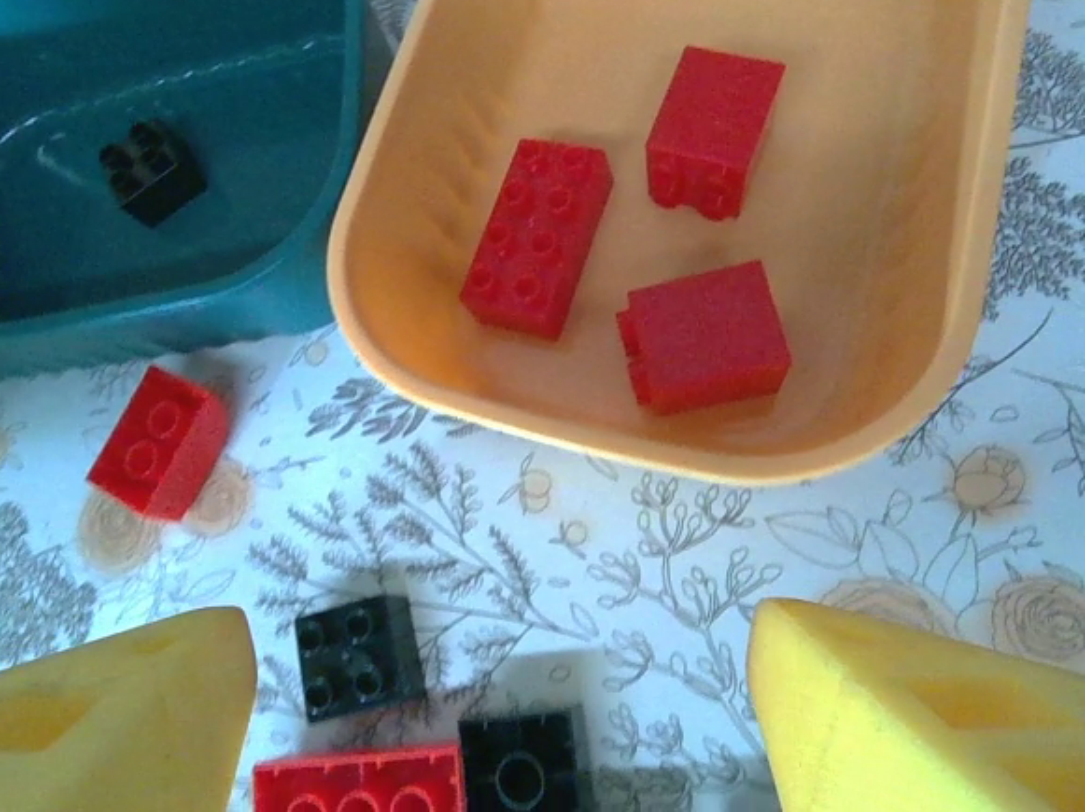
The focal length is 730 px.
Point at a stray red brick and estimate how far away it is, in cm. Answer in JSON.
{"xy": [163, 443], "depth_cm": 25.8}
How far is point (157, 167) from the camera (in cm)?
29.7
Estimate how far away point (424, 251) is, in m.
0.244
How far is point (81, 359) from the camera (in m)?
0.280
